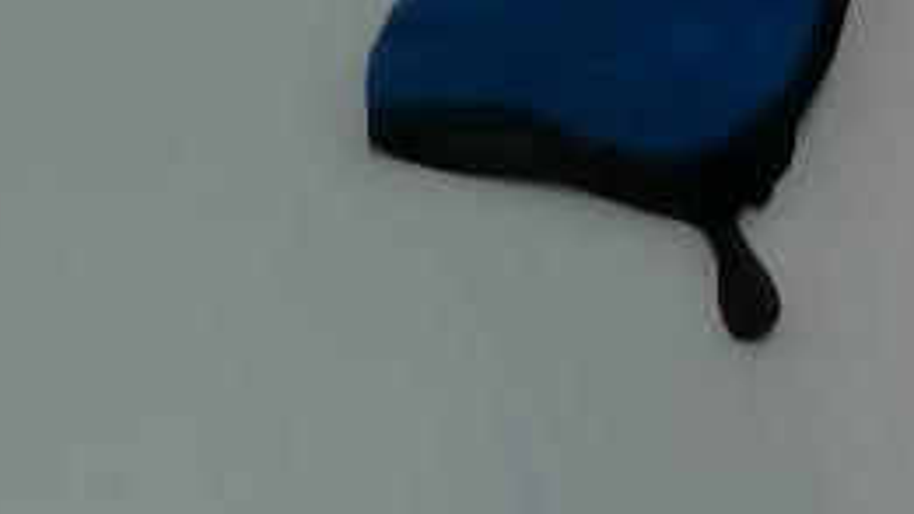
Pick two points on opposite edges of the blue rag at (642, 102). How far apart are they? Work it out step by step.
Physical size ≈ 11.7 cm
Edge pixels: (377, 43), (793, 136)
Size in pixels = √((793 − 377)² + (136 − 43)²) = 426 px
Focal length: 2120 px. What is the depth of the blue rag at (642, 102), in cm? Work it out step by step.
Distance = focal length × physical size ÷ size in pixels = 2120 × 11.7 ÷ 426 = 58.2 cm
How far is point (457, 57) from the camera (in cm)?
60.0
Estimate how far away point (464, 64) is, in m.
0.599
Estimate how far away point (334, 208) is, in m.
0.590
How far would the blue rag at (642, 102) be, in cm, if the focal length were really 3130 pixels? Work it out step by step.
Distance = focal length × physical size ÷ size in pixels = 3130 × 11.7 ÷ 426 = 86.0 cm
